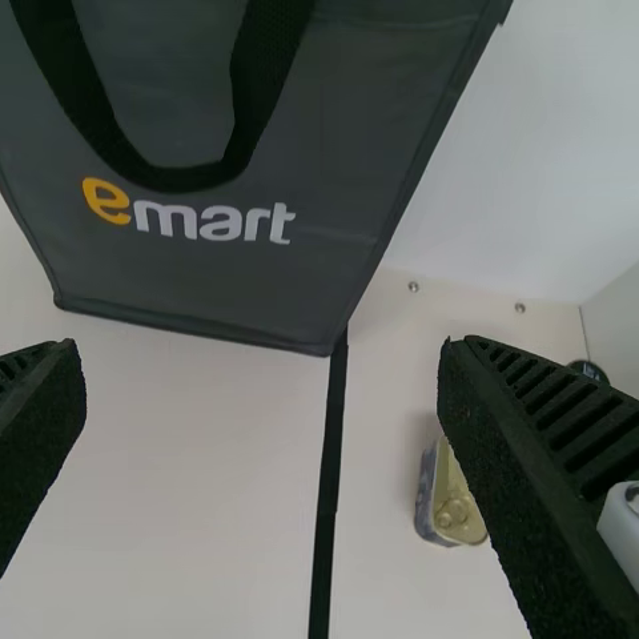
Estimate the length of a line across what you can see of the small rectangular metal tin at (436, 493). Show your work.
True size ≈ 8.6 cm
Edges: (422, 460), (458, 544)
Size in pixels = √((458 - 422)² + (544 - 460)²) = 91 px
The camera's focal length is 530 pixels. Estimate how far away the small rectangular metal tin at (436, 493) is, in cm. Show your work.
Distance = focal length · true size / size in pixels = 530 · 8.6 / 91 = 50.1 cm
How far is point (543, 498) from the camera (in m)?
0.070
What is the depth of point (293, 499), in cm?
49.0
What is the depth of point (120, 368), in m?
0.521
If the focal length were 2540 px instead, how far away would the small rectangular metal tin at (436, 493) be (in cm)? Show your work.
Distance = focal length · true size / size in pixels = 2540 · 8.6 / 91 = 240.0 cm
